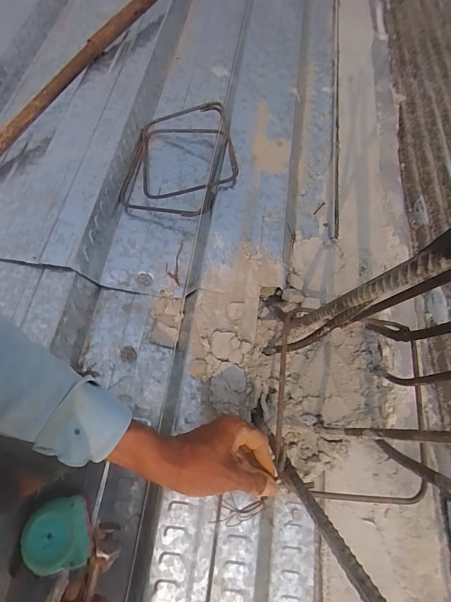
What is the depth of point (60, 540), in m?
0.406
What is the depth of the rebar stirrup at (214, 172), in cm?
67.8
